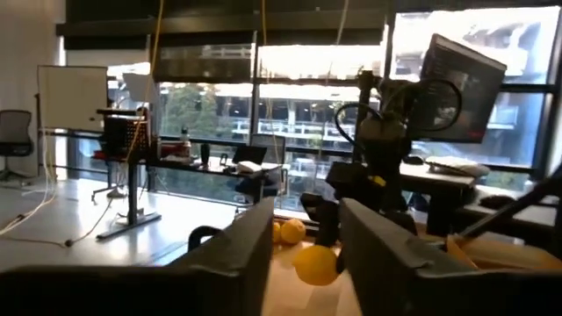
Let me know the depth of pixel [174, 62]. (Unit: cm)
approx. 384.2 centimetres
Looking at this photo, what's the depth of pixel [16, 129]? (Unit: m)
approx. 3.977 metres
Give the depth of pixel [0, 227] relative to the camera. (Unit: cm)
approx. 257.6 centimetres
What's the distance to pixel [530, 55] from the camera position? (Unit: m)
approx. 2.786 metres
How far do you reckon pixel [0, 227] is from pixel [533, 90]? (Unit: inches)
approx. 204.9 inches
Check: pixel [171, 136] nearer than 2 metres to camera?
no
